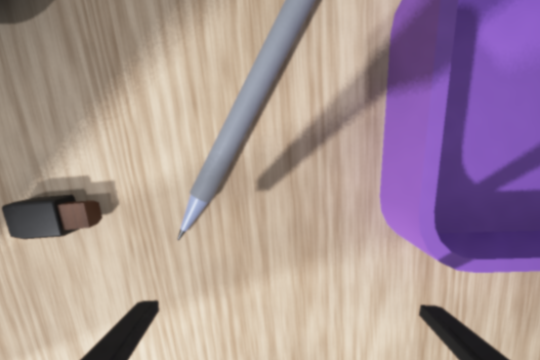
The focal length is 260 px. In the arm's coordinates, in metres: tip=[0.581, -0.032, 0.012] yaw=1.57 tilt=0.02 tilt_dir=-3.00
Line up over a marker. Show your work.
Marker: pixel (256, 85)
Spot straight below the gripper: (281, 252)
Error right in the picture ≈ -0.014 m
Error up in the picture ≈ 0.081 m
Picture right, in the arm's axes = (cos(yaw), sin(yaw)) = (cos(1.57), sin(1.57)) = (0.001, 1.000)
Picture up, in the arm's axes = (-sin(yaw), cos(yaw)) = (-1.000, 0.001)
Move = error right · picture right + error up · picture up = -0.014 · (0.001, 1.000) + 0.081 · (-1.000, 0.001) = (-0.081, -0.014) m
Target = tip + move = (0.581, -0.032) + (-0.081, -0.014) = (0.500, -0.046) m
Distance to move = √((-0.081)² + (-0.014)²) = 0.082 m
Lined up before the move (within 0.02 m)? 0.082 ≥ 0.02, so no
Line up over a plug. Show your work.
Plug: pixel (50, 216)
Spot straight below the gripper: (281, 252)
Error right in the picture ≈ -0.109 m
Error up in the picture ≈ 0.022 m
Picture right, in the arm's axes = (cos(yaw), sin(yaw)) = (cos(1.57), sin(1.57)) = (0.001, 1.000)
Picture up, in the arm's axes = (-sin(yaw), cos(yaw)) = (-1.000, 0.001)
Move = error right · picture right + error up · picture up = -0.109 · (0.001, 1.000) + 0.022 · (-1.000, 0.001) = (-0.022, -0.109) m
Target = tip + move = (0.581, -0.032) + (-0.022, -0.109) = (0.559, -0.141) m
Distance to move = √((-0.022)² + (-0.109)²) = 0.111 m
Lined up before the move (within 0.02 m)? 0.111 ≥ 0.02, so no
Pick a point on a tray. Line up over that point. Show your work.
Tray: pixel (492, 116)
Spot straight below the gripper: (281, 252)
Error right in the picture ≈ 0.097 m
Error up in the picture ≈ 0.072 m
Picture right, in the arm's axes = (cos(yaw), sin(yaw)) = (cos(1.57), sin(1.57)) = (0.001, 1.000)
Picture up, in the arm's axes = (-sin(yaw), cos(yaw)) = (-1.000, 0.001)
Move = error right · picture right + error up · picture up = 0.097 · (0.001, 1.000) + 0.072 · (-1.000, 0.001) = (-0.072, 0.097) m
Target = tip + move = (0.581, -0.032) + (-0.072, 0.097) = (0.509, 0.065) m
Distance to move = √((-0.072)² + 0.097²) = 0.121 m
Lined up before the move (within 0.02 m)? 0.121 ≥ 0.02, so no
